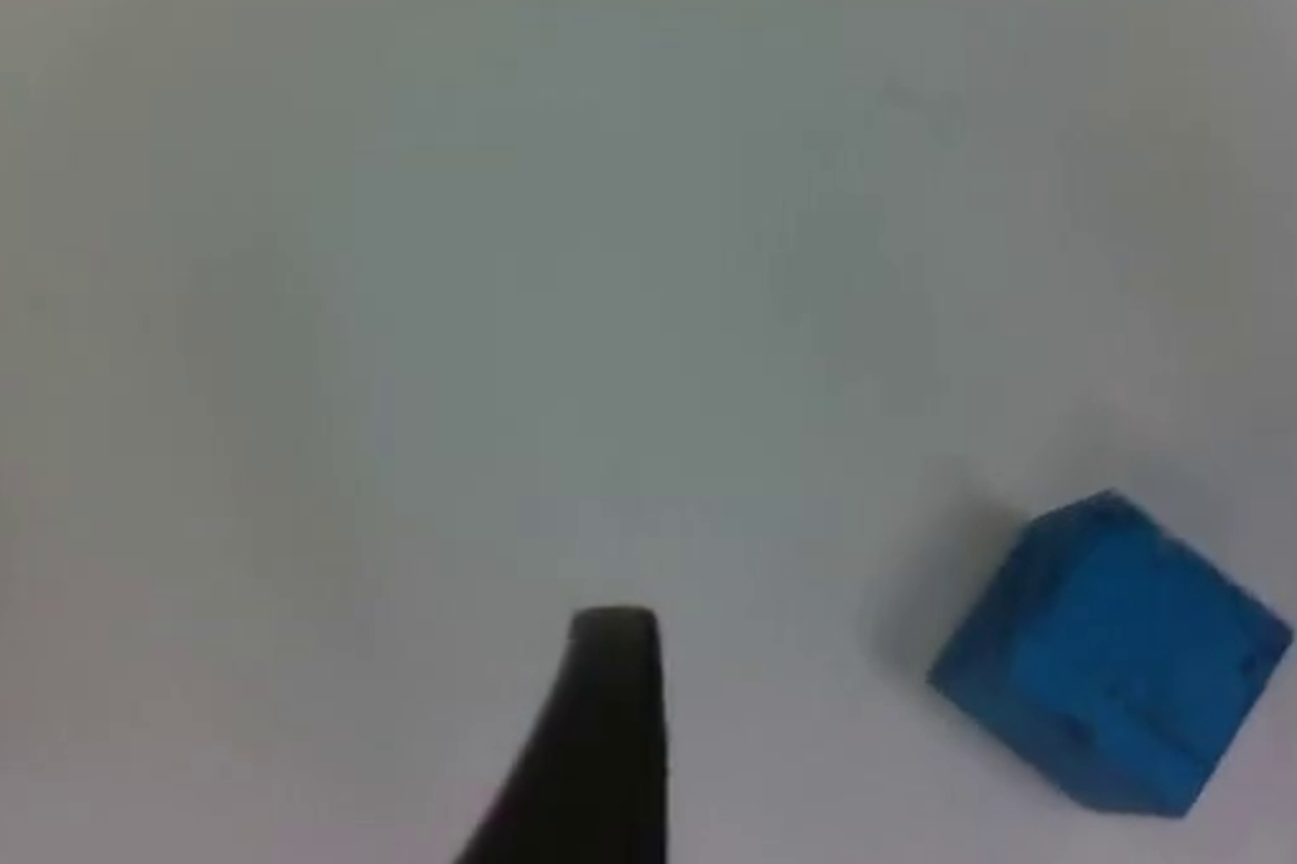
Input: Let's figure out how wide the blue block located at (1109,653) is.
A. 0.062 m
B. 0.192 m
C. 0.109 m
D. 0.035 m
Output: A.
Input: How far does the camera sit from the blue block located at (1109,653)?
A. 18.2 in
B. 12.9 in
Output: B.
